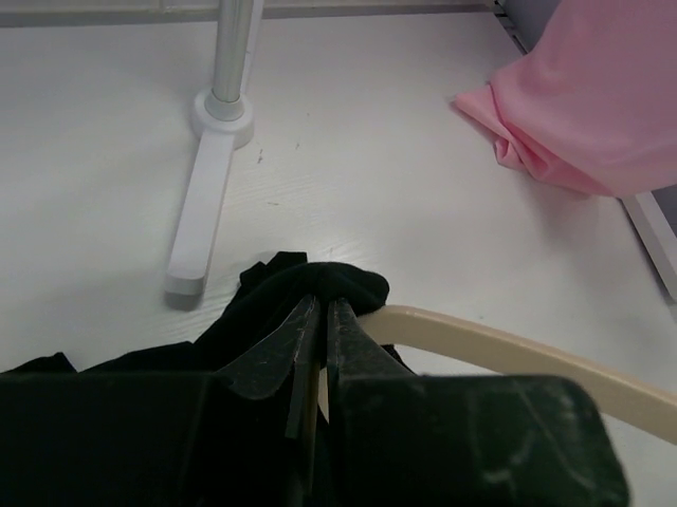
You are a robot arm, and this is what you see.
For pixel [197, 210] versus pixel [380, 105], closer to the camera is pixel [197, 210].
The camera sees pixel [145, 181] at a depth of 14 inches.
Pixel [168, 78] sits 16 inches from the camera.
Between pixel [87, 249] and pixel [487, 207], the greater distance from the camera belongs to pixel [487, 207].
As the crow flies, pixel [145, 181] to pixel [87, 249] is 3 inches.
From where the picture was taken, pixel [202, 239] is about 13 inches away.
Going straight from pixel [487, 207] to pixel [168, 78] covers 14 inches.
